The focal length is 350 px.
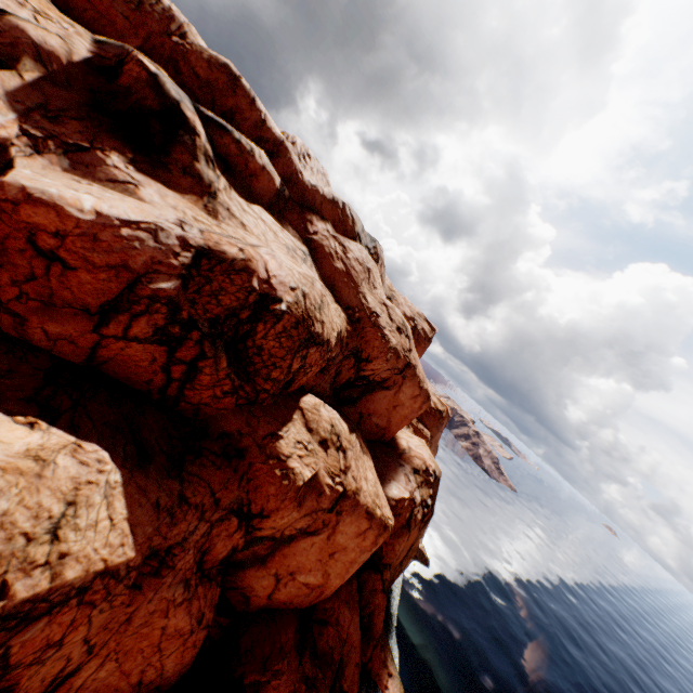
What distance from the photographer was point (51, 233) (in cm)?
1312

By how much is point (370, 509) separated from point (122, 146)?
90.0 feet

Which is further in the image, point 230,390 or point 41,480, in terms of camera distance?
point 230,390

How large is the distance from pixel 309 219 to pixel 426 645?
47.5m

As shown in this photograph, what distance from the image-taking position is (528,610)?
6469cm

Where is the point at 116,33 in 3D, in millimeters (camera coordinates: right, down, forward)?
(-15450, -21048, 23266)

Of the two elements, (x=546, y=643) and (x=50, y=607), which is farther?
(x=546, y=643)

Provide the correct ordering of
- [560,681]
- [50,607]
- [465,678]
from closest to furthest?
1. [50,607]
2. [465,678]
3. [560,681]

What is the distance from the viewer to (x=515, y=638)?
175ft

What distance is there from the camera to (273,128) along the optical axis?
28188 millimetres

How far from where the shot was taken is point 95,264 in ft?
46.6

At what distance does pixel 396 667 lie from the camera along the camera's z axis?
3272 cm

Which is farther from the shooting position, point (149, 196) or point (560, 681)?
point (560, 681)

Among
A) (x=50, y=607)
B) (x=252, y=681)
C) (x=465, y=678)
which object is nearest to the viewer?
(x=50, y=607)

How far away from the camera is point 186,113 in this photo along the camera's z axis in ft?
69.2

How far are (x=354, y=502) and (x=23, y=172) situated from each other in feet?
81.5

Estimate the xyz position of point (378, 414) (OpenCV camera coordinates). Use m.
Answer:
(3.37, 7.15, 36.59)

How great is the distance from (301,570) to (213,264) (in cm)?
2102

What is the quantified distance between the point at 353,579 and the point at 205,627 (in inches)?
592

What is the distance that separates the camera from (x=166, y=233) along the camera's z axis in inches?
625

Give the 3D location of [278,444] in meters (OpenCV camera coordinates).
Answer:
(-3.95, 5.71, 20.20)

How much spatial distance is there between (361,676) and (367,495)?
16.7m

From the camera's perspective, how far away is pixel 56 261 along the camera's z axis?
45.1 feet
